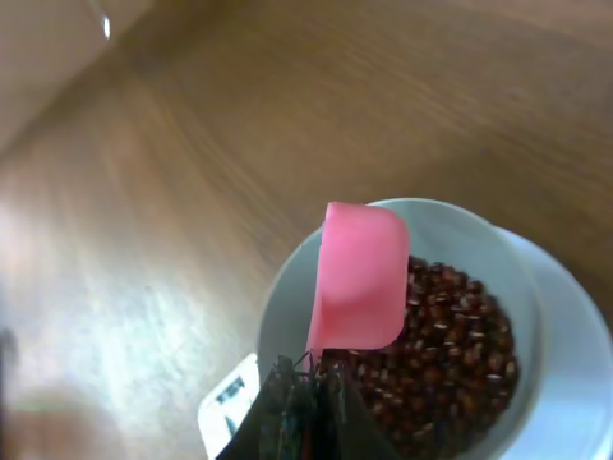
- farthest of the point at (37, 262) and the point at (487, 423): the point at (37, 262)
- the point at (545, 143) vs the point at (181, 271) farther: the point at (181, 271)
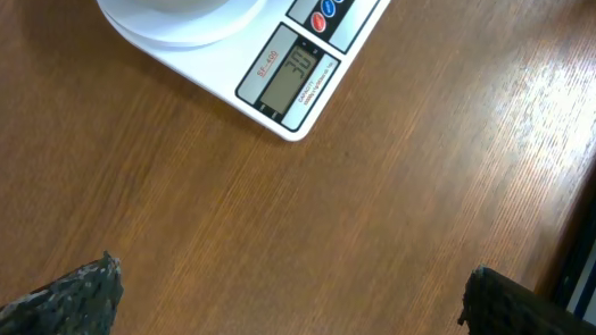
- the point at (181, 24) vs the point at (437, 107) farther: the point at (437, 107)
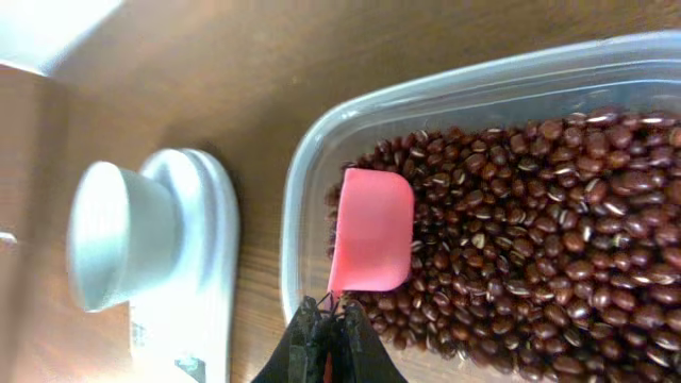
- the point at (276, 88) vs the point at (330, 331) farther: the point at (276, 88)
